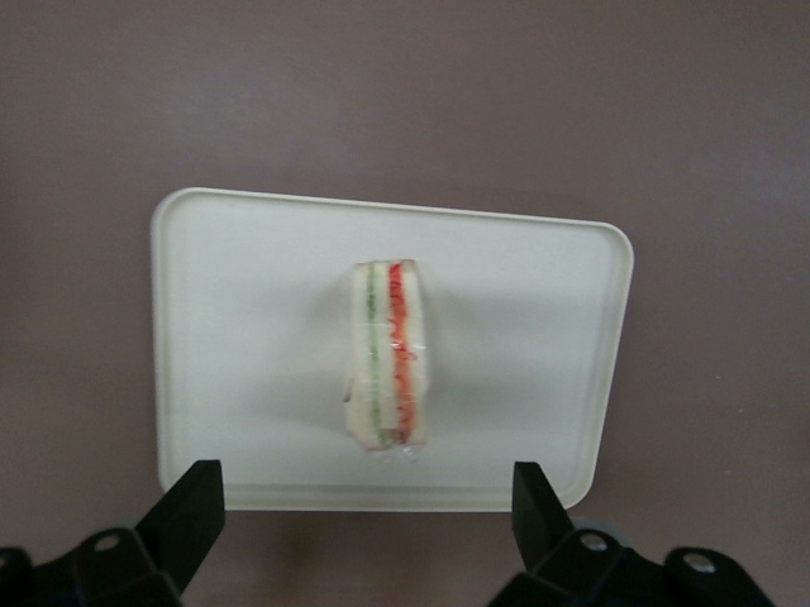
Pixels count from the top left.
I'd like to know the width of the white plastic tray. 27 cm
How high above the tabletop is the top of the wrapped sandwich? 10 cm
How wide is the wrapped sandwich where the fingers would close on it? 5 cm
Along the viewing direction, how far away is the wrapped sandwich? 33 cm
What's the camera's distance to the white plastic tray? 42 cm
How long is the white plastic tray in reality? 39 cm
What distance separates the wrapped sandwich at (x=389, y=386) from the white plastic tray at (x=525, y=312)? 15 cm
